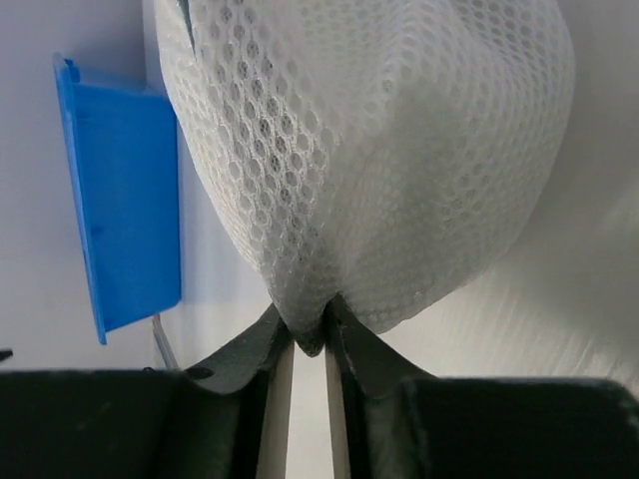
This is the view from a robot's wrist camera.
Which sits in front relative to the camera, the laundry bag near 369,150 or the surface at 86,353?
the laundry bag near 369,150

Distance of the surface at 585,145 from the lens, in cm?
11.9 centimetres

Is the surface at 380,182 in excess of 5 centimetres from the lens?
yes

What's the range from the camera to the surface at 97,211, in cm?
49.6 centimetres

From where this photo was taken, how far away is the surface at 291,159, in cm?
8.3 centimetres

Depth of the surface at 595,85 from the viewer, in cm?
11.5 centimetres

